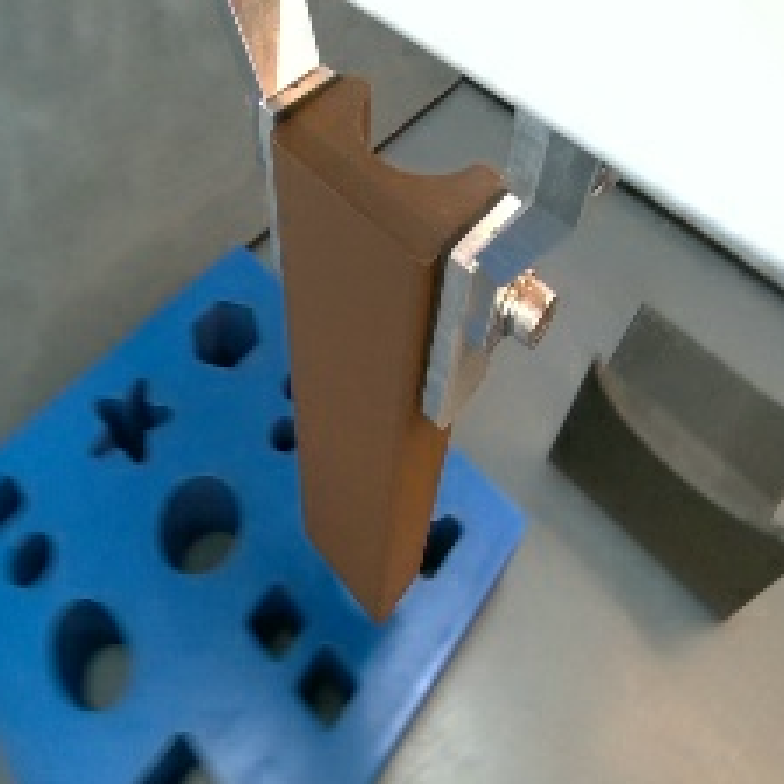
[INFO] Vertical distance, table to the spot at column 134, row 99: 0.084 m.
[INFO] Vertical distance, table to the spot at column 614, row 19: 0.265 m.
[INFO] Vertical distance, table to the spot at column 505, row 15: 0.261 m.
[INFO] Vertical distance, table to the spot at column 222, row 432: 0.049 m.
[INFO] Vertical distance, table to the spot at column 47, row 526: 0.049 m.
